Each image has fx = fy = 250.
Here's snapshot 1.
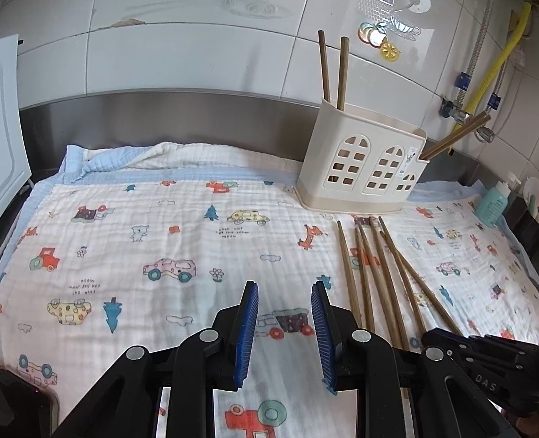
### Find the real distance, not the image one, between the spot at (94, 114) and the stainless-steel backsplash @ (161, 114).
About 118 millimetres

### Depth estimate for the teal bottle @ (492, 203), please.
About 431 millimetres

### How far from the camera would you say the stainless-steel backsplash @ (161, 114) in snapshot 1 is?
About 322 millimetres

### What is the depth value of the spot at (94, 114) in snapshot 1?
About 287 millimetres

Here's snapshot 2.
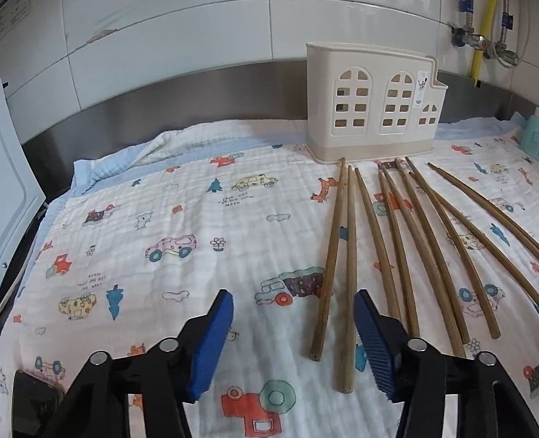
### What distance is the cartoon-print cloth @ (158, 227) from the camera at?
About 237 millimetres

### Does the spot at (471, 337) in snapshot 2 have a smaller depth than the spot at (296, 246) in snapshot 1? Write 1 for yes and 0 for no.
1

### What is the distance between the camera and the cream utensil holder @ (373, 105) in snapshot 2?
About 251 millimetres

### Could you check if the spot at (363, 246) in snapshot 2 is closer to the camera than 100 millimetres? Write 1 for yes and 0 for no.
0

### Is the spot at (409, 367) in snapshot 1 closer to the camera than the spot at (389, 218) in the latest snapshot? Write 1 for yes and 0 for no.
1

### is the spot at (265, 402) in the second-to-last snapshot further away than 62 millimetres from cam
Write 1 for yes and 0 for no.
1

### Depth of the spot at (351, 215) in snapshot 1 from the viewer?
About 343 millimetres

